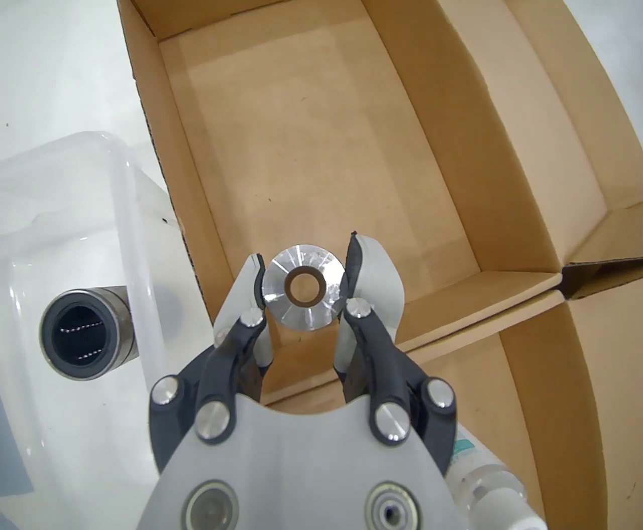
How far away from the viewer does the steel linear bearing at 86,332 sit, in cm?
13.8
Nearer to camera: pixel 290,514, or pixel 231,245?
pixel 290,514
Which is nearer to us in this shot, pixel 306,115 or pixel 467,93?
pixel 467,93
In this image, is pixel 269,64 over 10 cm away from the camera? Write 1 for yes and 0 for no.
1
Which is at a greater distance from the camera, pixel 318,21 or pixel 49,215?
pixel 318,21
